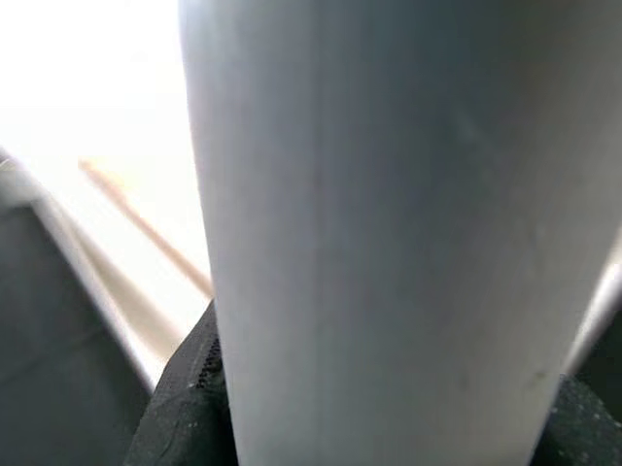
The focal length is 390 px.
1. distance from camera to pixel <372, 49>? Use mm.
approximately 48 mm
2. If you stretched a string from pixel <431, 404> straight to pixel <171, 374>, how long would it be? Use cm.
approximately 4.4 cm
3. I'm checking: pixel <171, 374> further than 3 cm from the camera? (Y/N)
Y
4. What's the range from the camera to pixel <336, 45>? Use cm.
approximately 4.8 cm
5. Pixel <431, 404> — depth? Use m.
approximately 0.061 m
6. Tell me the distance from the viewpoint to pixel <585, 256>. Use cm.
approximately 5.6 cm
